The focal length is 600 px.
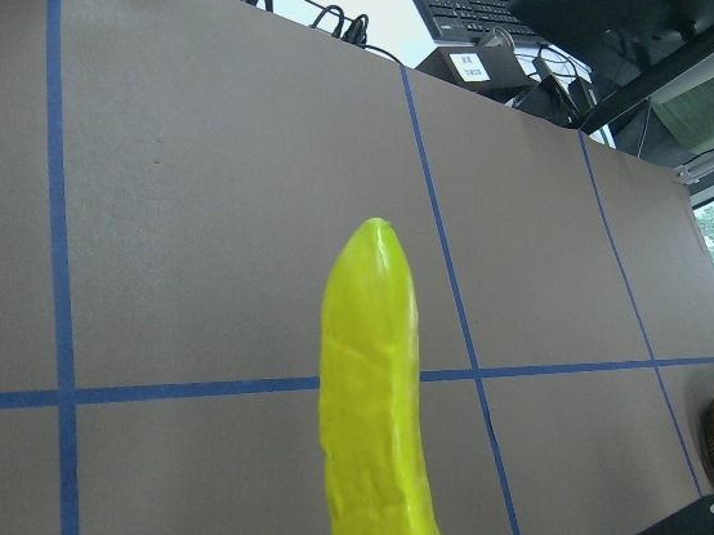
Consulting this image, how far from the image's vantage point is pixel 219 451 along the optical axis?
0.424m

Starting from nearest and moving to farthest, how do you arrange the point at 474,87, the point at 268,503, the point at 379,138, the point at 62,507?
the point at 62,507 → the point at 268,503 → the point at 379,138 → the point at 474,87

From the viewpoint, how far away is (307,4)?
2.762 feet

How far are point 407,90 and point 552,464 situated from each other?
468 mm

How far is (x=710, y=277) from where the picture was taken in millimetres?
1136

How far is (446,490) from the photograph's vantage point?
21.06 inches

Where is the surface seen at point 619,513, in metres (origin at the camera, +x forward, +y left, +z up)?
(0.676, -0.302, -0.284)

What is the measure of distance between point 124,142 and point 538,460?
1.657ft

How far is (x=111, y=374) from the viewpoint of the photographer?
1.311ft

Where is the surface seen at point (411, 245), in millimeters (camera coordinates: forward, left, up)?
(636, -58, 23)

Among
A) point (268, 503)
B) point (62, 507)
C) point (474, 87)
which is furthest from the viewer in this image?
point (474, 87)

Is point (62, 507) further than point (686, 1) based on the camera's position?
No

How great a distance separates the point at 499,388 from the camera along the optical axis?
0.634 meters

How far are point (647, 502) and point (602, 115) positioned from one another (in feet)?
2.229

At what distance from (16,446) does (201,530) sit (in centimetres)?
12.7

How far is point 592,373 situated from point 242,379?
0.492 metres

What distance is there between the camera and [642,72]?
1110mm

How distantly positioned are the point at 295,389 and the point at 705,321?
0.866 meters

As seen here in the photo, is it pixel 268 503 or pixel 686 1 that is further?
pixel 686 1

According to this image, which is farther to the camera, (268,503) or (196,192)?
(196,192)

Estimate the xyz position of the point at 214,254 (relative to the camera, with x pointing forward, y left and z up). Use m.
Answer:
(0.484, 0.114, 0.010)

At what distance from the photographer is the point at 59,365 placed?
0.383 meters

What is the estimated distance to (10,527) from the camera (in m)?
0.334
